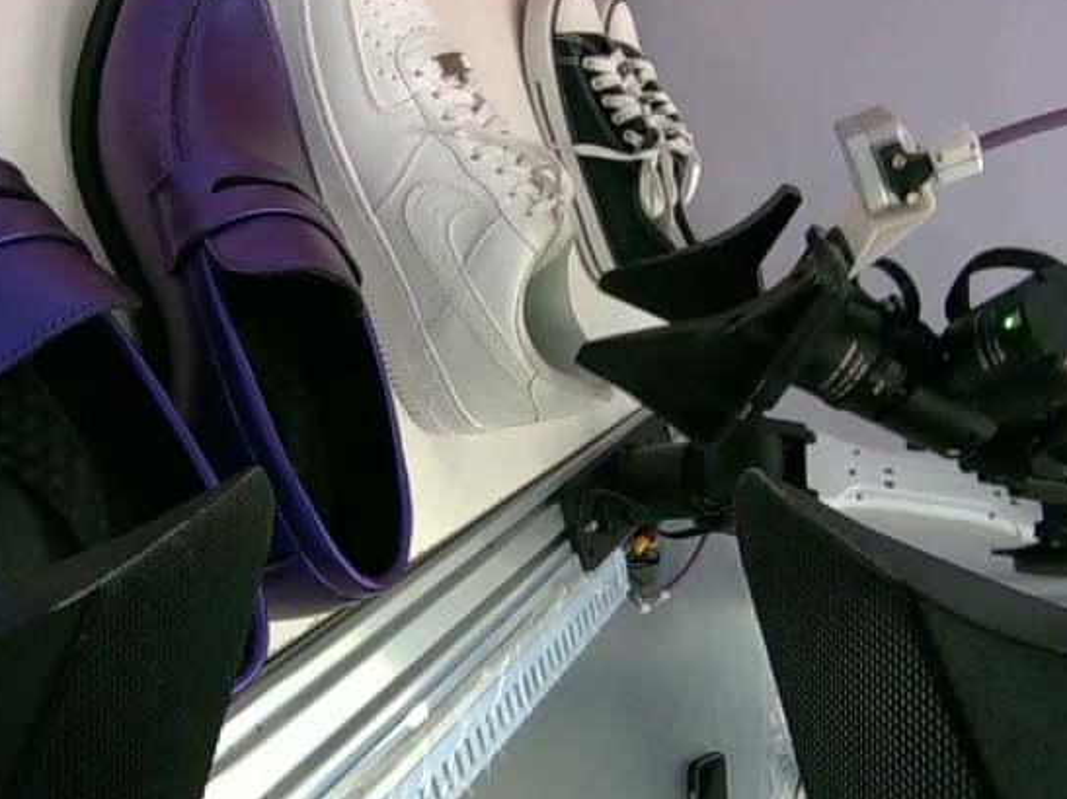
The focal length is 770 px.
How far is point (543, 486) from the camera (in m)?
0.557
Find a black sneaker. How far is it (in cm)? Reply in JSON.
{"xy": [631, 170], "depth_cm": 62.6}
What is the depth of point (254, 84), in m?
0.306
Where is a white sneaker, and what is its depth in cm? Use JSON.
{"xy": [449, 205], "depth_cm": 38.5}
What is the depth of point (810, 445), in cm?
55.4
